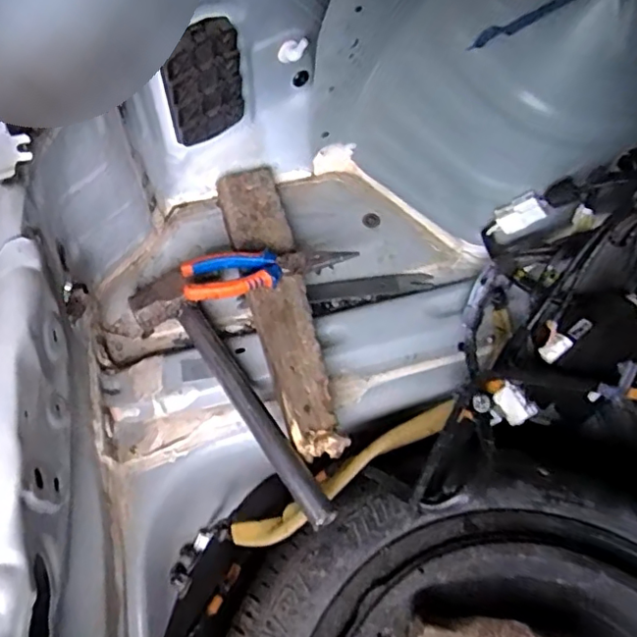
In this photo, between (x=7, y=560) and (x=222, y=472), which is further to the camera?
(x=222, y=472)

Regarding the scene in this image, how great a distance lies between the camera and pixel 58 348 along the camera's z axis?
47.6 cm

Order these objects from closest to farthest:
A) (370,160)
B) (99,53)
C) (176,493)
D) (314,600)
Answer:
1. (99,53)
2. (314,600)
3. (176,493)
4. (370,160)

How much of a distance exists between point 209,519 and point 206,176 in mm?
435

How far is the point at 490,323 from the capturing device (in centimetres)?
68.4

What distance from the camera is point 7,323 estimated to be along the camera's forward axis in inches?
16.66

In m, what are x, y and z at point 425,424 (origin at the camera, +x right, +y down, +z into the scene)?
(0.110, 0.110, 0.637)

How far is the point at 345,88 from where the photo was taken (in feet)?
2.116

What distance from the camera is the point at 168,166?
716 millimetres

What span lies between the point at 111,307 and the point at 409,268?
367 mm

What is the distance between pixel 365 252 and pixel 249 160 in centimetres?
21.5

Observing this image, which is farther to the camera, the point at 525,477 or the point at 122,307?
the point at 122,307

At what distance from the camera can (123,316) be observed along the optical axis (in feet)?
2.231

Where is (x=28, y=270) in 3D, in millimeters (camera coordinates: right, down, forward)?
(-237, -39, 447)

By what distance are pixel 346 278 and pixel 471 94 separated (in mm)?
252

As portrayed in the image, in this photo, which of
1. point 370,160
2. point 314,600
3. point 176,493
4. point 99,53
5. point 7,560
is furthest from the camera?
point 370,160

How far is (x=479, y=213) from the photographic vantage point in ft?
2.171

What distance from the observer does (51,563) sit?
430 mm

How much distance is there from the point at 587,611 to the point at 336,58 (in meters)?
0.604

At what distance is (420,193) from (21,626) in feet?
1.901

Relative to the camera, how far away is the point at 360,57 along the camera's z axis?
605 mm

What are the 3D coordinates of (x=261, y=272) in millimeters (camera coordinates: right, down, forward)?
(-64, -52, 628)

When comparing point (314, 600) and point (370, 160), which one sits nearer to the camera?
point (314, 600)
